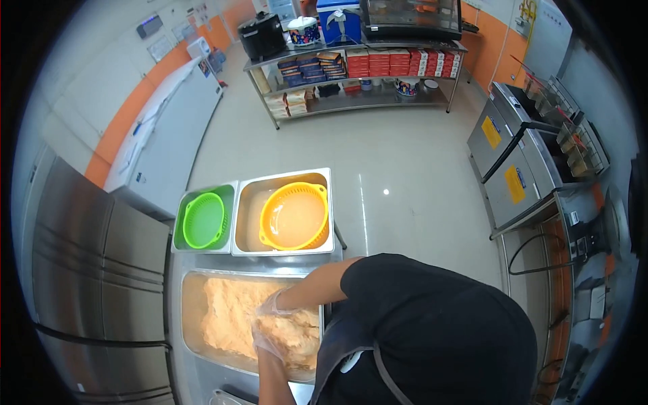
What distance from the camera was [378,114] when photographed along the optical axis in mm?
2017

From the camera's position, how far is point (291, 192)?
0.66 metres

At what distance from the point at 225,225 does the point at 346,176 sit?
1269 mm

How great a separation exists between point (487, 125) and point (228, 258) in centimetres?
181.3

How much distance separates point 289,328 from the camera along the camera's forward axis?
1.620 feet

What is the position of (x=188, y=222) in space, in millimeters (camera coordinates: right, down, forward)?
(-538, 62, 657)

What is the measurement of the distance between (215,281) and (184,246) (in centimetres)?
18.7

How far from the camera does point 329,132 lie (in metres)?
2.04

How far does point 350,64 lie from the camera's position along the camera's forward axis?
57.35 inches

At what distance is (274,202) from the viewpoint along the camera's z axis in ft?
2.11

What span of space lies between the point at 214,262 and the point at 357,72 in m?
1.74

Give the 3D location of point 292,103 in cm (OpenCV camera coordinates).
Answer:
(-36.1, -100.4, 183.3)

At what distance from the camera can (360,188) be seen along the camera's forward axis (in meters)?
1.82

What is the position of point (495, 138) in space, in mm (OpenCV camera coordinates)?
(1215, -494, 1084)

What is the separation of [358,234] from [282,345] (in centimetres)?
123.2

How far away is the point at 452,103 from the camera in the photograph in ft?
5.76

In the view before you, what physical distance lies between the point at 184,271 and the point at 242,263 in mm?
287

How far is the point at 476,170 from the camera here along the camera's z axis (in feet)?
5.01
